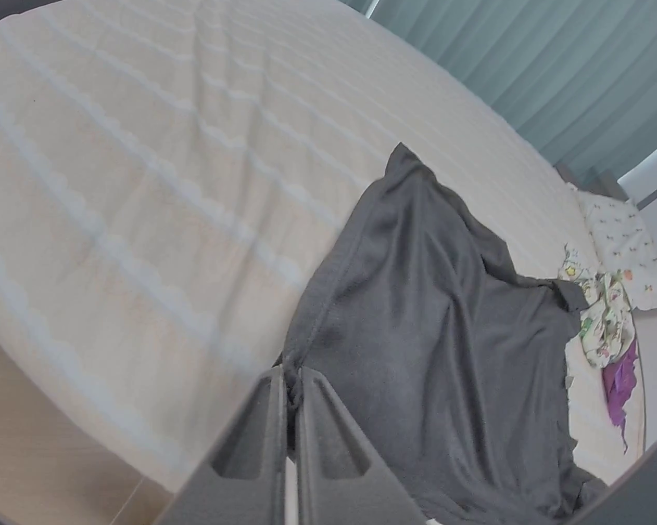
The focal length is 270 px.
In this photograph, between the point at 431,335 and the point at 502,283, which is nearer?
the point at 431,335

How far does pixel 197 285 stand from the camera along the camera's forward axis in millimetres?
174

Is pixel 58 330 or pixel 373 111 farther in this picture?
pixel 373 111

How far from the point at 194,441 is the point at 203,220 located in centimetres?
15.6

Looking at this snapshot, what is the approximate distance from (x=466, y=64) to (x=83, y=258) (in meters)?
1.73

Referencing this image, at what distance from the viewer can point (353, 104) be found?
1.287ft

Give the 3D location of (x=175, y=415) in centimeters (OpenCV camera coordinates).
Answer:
(-8.8, 9.5, 13.6)

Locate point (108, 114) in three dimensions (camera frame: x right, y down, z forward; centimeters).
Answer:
(-21.1, -14.2, 18.4)

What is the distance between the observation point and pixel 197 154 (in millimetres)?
216

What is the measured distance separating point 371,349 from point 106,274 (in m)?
0.20

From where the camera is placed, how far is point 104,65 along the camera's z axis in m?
0.20

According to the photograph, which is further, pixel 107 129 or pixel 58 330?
pixel 107 129

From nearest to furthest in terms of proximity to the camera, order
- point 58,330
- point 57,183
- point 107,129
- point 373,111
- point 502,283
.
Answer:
point 58,330
point 57,183
point 107,129
point 502,283
point 373,111

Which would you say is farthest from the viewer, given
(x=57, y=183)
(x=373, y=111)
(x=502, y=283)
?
(x=373, y=111)

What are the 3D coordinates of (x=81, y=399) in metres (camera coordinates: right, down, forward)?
(-0.142, 0.088, 0.112)

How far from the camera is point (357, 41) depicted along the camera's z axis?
2.017ft

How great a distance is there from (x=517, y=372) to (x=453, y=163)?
1.183 feet

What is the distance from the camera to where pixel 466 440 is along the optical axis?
20.7 centimetres

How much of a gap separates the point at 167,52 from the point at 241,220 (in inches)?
11.27

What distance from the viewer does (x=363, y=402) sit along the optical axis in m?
0.18

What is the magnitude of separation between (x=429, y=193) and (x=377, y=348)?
0.23 metres

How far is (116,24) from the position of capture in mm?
235

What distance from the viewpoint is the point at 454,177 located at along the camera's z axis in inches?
17.25
